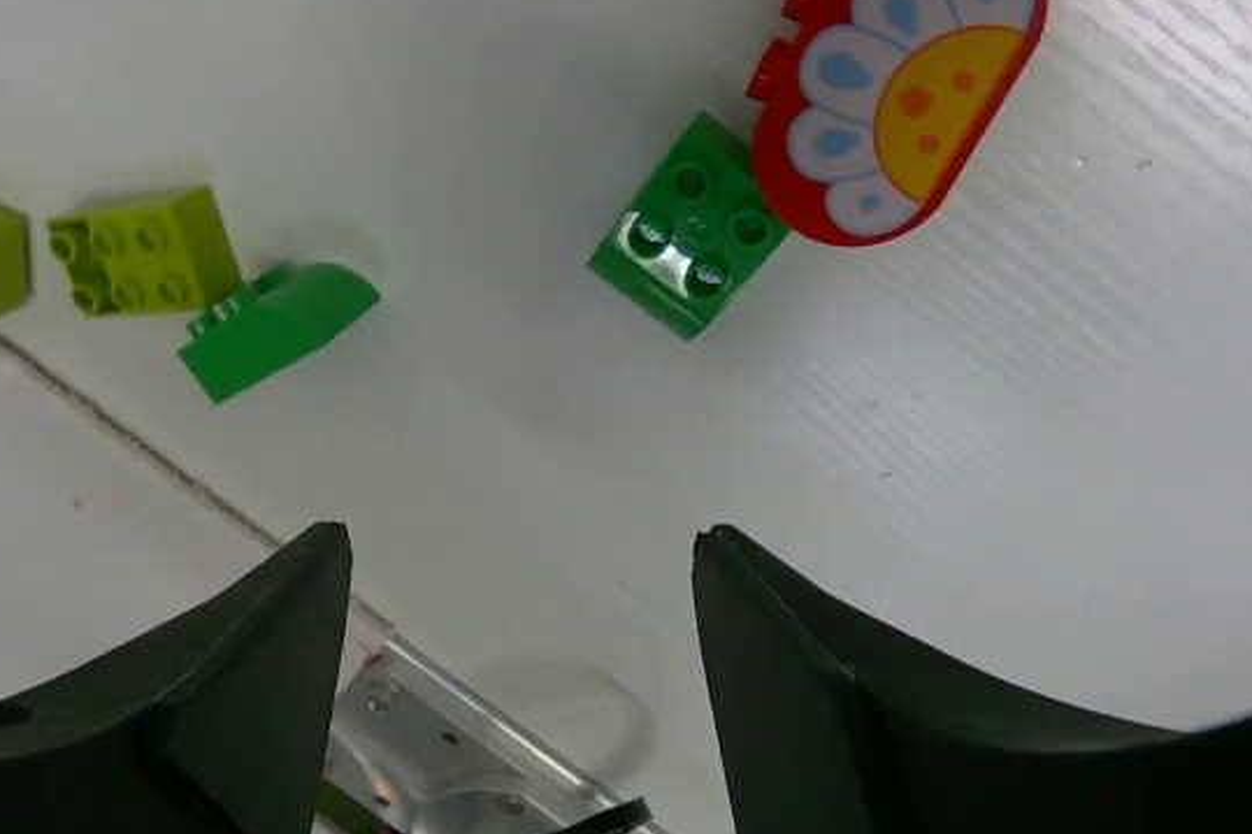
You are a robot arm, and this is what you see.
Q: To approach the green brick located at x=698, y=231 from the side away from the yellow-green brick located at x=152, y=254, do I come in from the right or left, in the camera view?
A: right
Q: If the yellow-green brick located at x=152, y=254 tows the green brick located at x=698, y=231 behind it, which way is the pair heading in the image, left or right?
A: left
